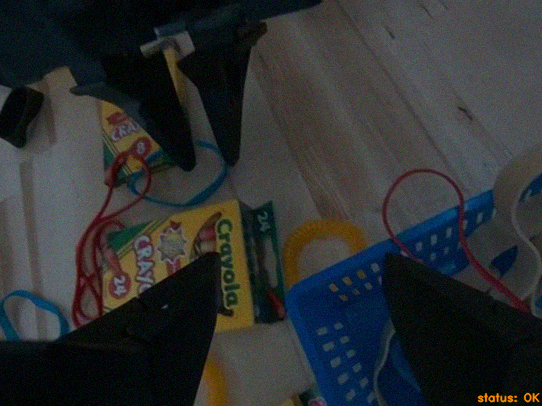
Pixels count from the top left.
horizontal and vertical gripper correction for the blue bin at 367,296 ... 4.3 cm right and 5.8 cm down.
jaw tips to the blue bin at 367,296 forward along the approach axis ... 7.1 cm.
